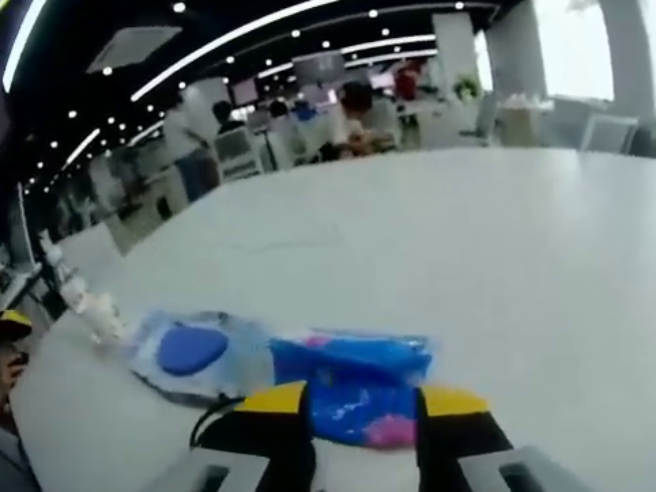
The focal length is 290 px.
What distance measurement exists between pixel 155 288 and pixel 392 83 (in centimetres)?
589.9

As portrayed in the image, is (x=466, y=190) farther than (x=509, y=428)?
Yes

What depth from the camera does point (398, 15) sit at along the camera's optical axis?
4.138m

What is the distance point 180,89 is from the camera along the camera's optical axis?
465.5 centimetres

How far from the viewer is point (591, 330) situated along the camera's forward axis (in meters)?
0.182

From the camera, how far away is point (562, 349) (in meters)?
0.183

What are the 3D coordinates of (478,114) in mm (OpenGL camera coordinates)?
(1167, 1078, -1917)

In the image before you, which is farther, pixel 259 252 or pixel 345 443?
pixel 259 252

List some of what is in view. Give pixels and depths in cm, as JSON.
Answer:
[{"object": "table", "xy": [531, 267], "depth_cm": 29.0}, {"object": "blue bag", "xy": [313, 369], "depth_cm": 21.6}]

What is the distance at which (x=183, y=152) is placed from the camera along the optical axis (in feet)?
10.819

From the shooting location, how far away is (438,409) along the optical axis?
0.078 meters

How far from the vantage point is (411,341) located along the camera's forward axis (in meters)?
0.254

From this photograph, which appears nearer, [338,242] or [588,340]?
[588,340]

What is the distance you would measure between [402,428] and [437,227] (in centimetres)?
33.3

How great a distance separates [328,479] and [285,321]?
19.4 centimetres

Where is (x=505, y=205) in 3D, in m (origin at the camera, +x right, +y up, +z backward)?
(0.316, 0.077, -0.446)

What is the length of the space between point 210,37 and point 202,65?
1.346 meters

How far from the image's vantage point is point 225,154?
2770 mm
